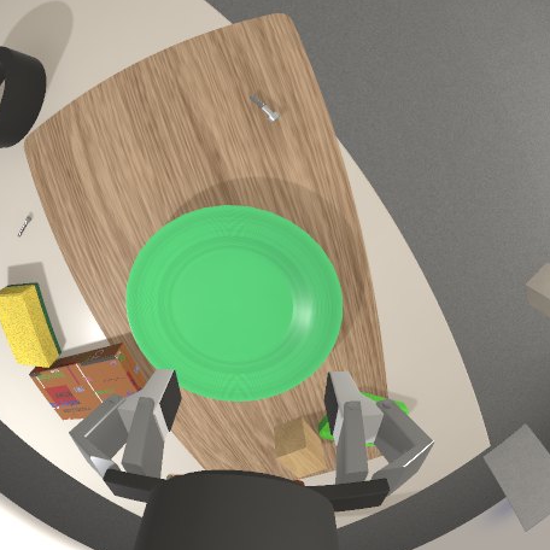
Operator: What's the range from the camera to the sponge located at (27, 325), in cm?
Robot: about 22.8 cm
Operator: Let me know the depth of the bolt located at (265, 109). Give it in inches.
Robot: about 8.1 in
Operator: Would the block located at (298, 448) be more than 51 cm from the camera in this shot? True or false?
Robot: false
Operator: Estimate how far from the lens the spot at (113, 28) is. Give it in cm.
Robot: about 17.0 cm
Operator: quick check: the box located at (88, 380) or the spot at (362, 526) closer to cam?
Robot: the box located at (88, 380)
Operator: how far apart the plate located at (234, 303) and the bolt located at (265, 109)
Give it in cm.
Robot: about 17.1 cm
